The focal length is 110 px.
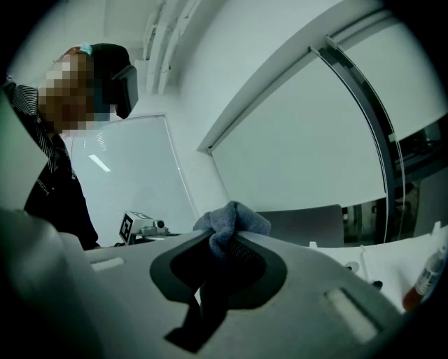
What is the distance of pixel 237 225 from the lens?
10.4cm

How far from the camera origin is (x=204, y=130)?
0.964m

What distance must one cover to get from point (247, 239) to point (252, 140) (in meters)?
0.772

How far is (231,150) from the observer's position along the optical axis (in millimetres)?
968

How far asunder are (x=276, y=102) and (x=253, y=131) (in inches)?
10.21

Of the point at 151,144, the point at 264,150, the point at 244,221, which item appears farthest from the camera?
the point at 151,144

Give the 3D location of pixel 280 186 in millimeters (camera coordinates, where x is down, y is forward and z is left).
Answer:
(63, 668, -381)

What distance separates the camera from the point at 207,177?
1.188 metres

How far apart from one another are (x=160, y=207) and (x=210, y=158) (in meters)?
0.760

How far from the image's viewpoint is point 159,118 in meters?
1.070

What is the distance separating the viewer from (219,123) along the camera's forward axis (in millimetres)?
851

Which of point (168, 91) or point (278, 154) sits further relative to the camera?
point (168, 91)

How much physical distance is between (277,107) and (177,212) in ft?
3.898

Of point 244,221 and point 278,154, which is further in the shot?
point 278,154

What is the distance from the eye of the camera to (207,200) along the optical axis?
3.688 ft

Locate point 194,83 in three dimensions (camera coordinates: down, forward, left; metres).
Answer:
(-1.015, 0.911, 0.327)

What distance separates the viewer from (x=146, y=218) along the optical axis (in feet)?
0.696
